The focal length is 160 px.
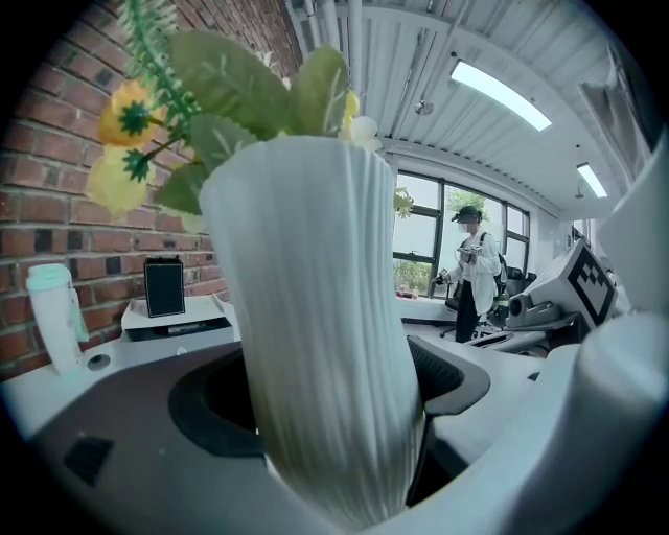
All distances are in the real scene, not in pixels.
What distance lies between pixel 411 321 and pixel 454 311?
30.35 inches

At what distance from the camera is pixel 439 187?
2430 millimetres

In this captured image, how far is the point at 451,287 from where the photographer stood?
223.3cm

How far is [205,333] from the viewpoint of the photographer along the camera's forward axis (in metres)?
0.26

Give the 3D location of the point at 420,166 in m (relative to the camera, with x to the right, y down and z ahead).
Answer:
(1.447, -1.703, 2.253)

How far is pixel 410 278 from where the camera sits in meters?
2.62

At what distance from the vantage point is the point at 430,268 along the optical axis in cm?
257.8

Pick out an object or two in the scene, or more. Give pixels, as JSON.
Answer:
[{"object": "ribbed white vase", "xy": [313, 312]}]

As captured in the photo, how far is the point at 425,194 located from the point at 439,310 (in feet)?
6.72

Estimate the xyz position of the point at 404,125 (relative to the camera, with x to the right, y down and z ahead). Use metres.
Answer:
(0.992, -2.052, 1.751)

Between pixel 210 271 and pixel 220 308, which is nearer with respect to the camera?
pixel 220 308

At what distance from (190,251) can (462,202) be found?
12.201 ft

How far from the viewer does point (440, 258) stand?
2525 mm

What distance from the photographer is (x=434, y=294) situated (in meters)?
2.54

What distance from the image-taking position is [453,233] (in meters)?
2.47

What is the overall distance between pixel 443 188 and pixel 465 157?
2.328ft

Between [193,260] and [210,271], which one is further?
[210,271]
